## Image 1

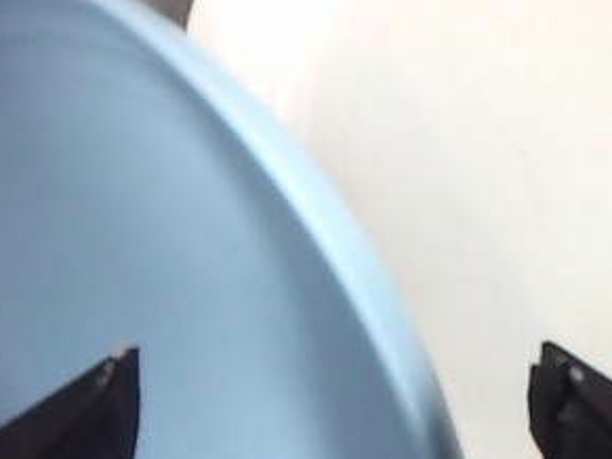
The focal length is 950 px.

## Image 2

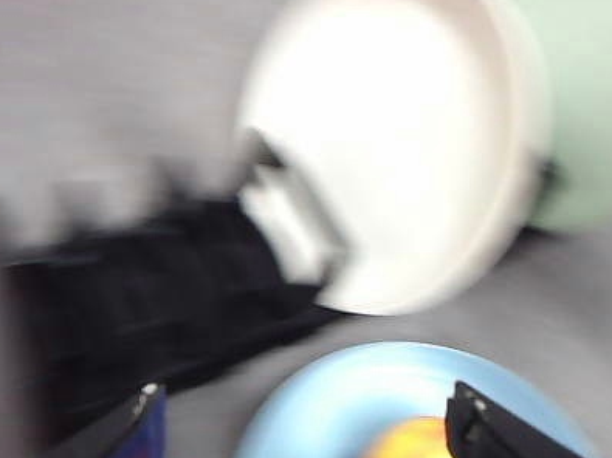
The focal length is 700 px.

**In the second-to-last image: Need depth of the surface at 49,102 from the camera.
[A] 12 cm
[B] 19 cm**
[B] 19 cm

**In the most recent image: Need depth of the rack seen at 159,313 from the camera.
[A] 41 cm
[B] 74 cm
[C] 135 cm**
[A] 41 cm

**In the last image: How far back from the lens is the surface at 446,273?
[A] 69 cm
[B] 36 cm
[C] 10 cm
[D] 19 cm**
[B] 36 cm

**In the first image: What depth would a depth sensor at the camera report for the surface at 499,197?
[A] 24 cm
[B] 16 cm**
[A] 24 cm

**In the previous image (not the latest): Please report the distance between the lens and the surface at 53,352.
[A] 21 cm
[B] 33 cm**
[A] 21 cm

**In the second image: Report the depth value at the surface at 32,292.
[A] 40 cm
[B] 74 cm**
[A] 40 cm

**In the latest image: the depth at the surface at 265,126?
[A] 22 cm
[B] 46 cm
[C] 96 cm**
[B] 46 cm

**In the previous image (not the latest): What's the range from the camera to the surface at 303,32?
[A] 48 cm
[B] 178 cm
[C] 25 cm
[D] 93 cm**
[C] 25 cm

